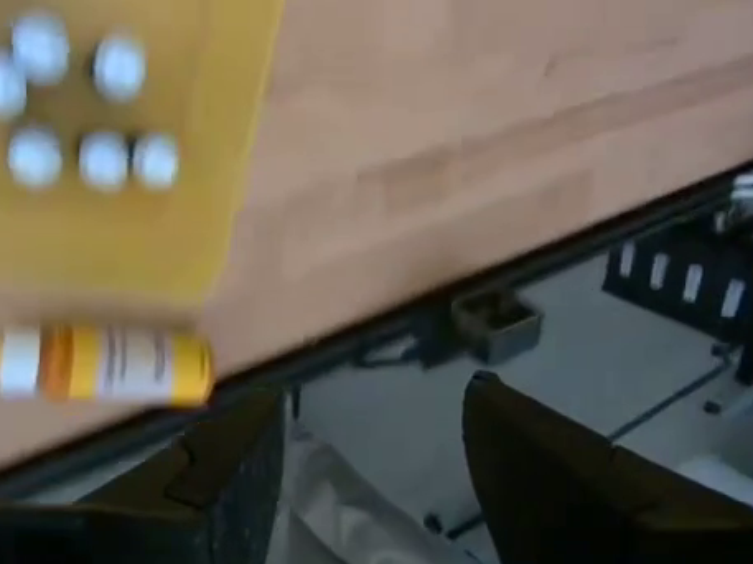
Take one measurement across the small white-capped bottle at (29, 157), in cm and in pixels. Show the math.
True span ≈ 1.9 cm
Opposite edges: (7, 157), (61, 157)
Apparent span = 61 - 7 = 54 px
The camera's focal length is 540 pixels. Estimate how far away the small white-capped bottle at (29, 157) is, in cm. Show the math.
Depth = focal length · true span / apparent span = 540 · 1.9 / 54 = 19.0 cm
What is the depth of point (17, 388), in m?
0.23
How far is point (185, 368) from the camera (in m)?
0.27
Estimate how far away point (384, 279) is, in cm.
33.9
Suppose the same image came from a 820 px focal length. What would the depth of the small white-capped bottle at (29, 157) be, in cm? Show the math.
Depth = focal length · true span / apparent span = 820 · 1.9 / 54 = 28.9 cm
